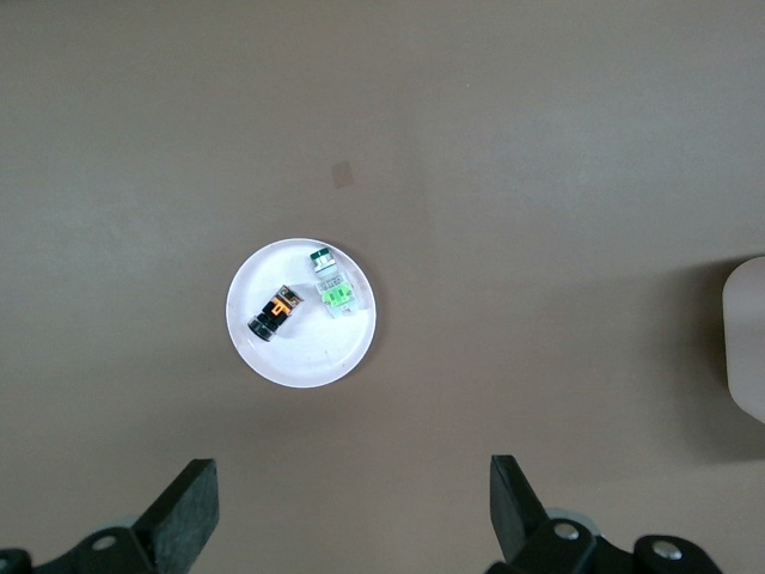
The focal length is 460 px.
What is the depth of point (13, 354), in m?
0.608
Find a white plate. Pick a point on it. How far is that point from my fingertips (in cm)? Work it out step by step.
Where the fingertips would meet: at (357, 467), depth ≈ 16.4 cm
White plate: at (314, 349), depth ≈ 58.8 cm
Ahead = object depth − fingertip depth = 58.8 − 16.4 = 42.4 cm
Right of the fingertips ≈ -8.0 cm
Down from the fingertips ≈ 1.1 cm
Straight-line distance = √(ahead² + right² + down²) = √(42.4² + (-8.0)² + 1.1²) = 43.2 cm
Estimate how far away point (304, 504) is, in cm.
61.5
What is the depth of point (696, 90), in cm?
53.9
